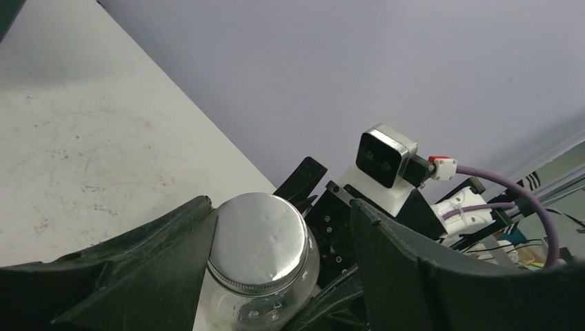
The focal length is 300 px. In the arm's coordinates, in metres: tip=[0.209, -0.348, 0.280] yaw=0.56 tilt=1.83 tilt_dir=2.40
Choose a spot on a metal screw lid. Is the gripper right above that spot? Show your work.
Metal screw lid: pixel (259, 235)
Where the gripper would land: (268, 213)
Error right in the picture: about 0.001 m
Error up in the picture: about -0.011 m
Picture right, in the arm's axes = (cos(yaw), sin(yaw)) = (cos(0.56), sin(0.56)) = (0.847, 0.531)
Picture up, in the arm's axes = (-sin(yaw), cos(yaw)) = (-0.531, 0.847)
Move = error right * picture right + error up * picture up = 0.001 * (0.847, 0.531) + (-0.011) * (-0.531, 0.847) = (0.007, -0.009) m
New position = tip + move = (0.209, -0.348) + (0.007, -0.009) = (0.216, -0.357) m
Distance to move = sqrt(0.007^2 + (-0.009)^2) = 0.011 m
Lined up (within 0.02 m)? 0.011 < 0.02, so yes
